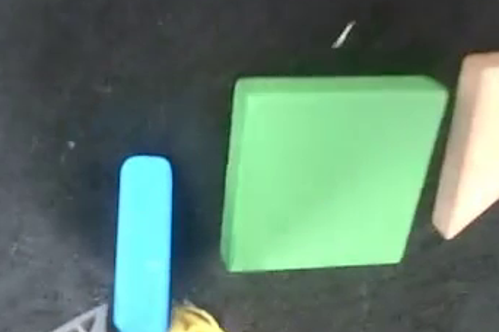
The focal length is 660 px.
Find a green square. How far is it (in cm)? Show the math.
Location: (329, 157)
Endpoints: (226, 174), (425, 174)
Span in pixels = 425 − 226 = 199 px
True span ≈ 3.6 cm
Depth = focal length × true span ÷ span in pixels = 660 × 3.6 ÷ 199 = 11.9 cm
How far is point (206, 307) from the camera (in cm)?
13.6
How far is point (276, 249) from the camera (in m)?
0.126
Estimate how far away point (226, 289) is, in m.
0.134
